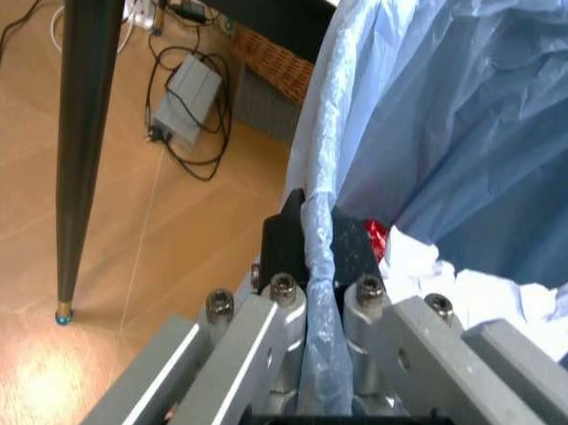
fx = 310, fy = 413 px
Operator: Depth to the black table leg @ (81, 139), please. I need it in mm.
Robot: 353 mm
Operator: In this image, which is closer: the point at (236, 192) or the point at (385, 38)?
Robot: The point at (385, 38)
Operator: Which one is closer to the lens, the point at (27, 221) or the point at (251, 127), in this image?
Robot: The point at (27, 221)
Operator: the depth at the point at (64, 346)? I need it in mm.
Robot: 688 mm
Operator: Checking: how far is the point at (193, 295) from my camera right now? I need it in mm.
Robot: 848 mm
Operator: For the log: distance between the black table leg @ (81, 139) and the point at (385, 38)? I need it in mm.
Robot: 344 mm
